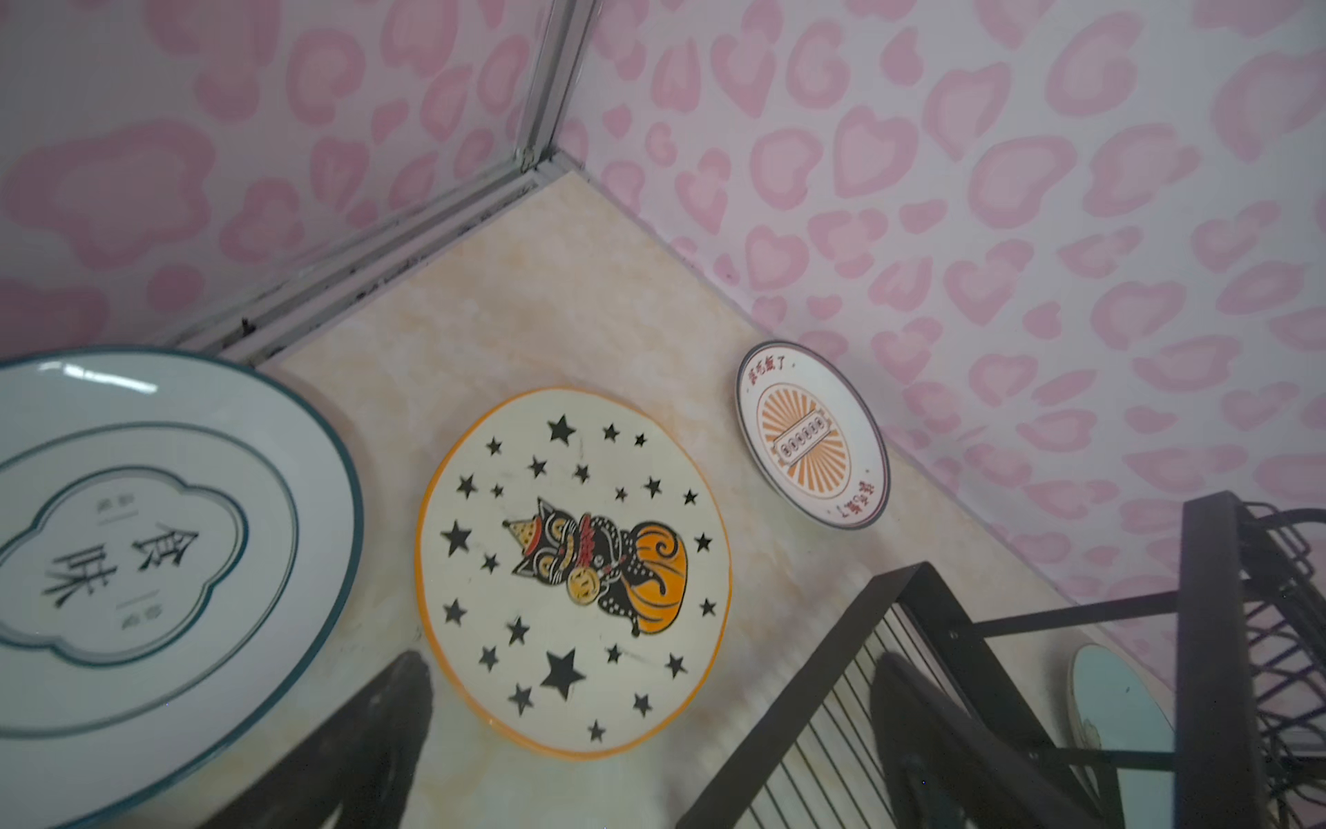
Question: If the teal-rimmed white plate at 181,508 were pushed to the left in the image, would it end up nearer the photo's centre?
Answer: no

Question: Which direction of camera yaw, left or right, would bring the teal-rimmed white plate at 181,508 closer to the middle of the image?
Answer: left

